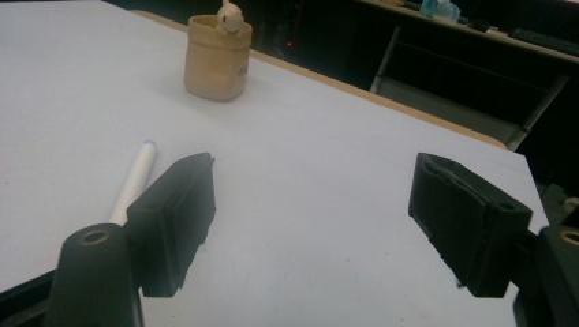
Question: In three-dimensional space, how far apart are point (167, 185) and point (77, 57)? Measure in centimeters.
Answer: 39.3 centimeters

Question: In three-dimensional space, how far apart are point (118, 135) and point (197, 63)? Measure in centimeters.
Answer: 11.6 centimeters

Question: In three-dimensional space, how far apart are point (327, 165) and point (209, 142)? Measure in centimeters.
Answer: 11.2 centimeters

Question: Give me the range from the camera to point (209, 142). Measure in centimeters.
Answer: 27.5 centimeters

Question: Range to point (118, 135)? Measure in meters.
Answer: 0.255 meters

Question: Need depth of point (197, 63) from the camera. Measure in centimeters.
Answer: 31.9 centimeters

